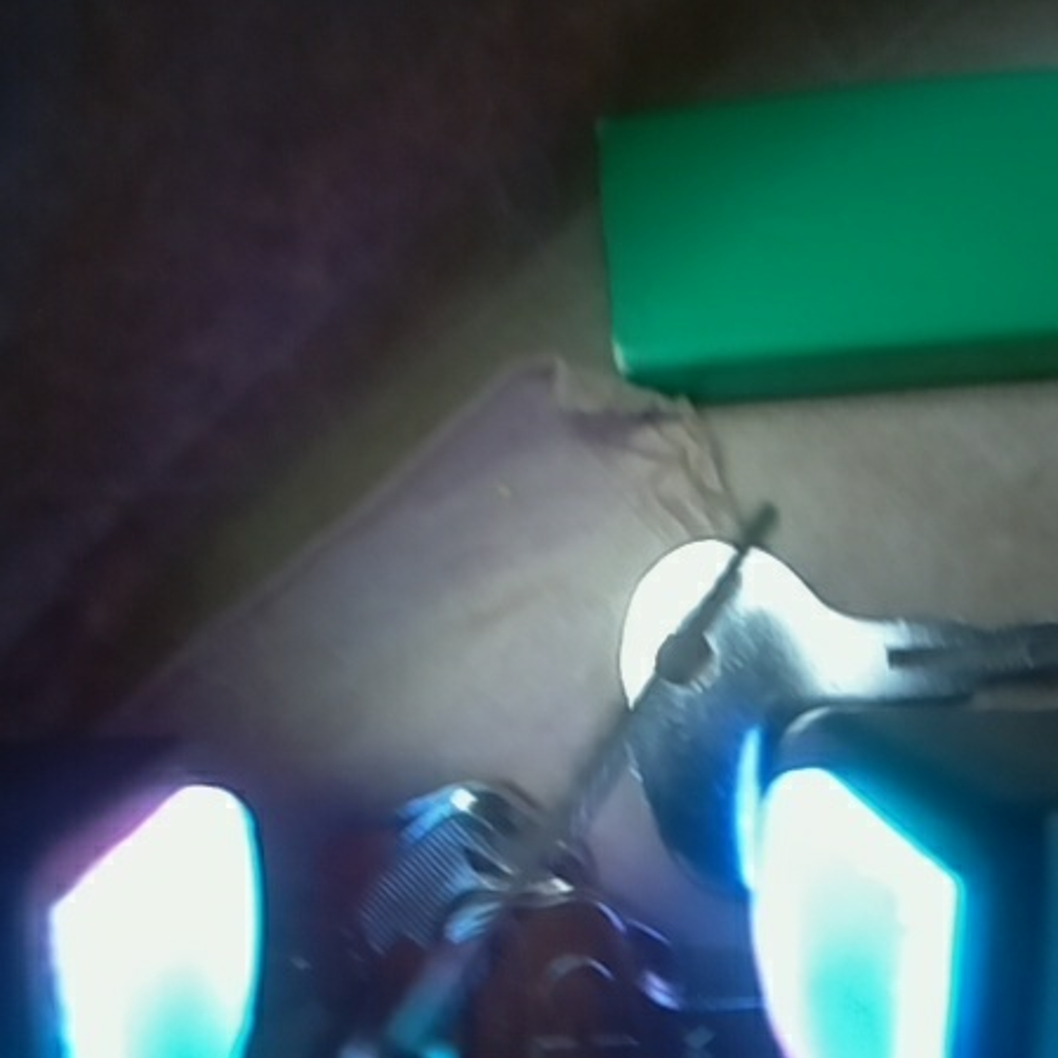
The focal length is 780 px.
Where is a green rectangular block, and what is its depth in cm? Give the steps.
Pixel: (910, 225)
Edges: (907, 82), (931, 385)
Span in the image = √((931 − 907)² + (385 − 82)²) = 304 px
Real span ≈ 3.1 cm
Distance from the camera = focal length × real span ÷ span in the image = 780 × 3.1 ÷ 304 = 8.0 cm
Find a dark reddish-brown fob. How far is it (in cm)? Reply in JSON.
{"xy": [545, 990], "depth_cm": 7.2}
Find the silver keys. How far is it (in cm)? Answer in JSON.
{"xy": [792, 649], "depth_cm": 7.6}
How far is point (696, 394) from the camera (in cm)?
8.4
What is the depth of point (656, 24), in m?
0.09
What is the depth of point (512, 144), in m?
0.09
